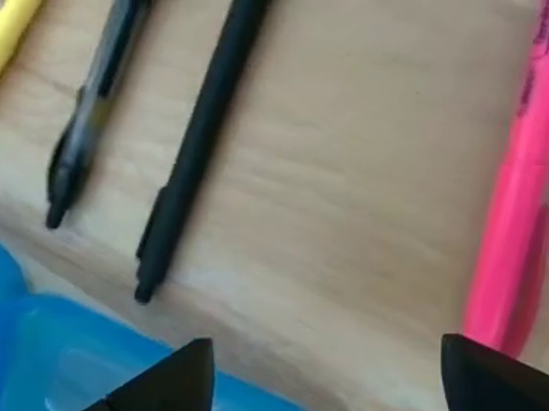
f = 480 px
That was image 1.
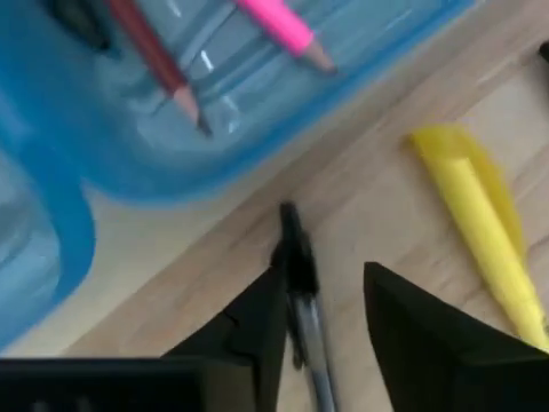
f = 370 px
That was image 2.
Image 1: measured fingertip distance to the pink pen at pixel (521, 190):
64 millimeters.
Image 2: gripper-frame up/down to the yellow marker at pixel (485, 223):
Up 15 millimeters.
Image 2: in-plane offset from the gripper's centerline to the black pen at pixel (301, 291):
Left 6 millimeters; down 6 millimeters.
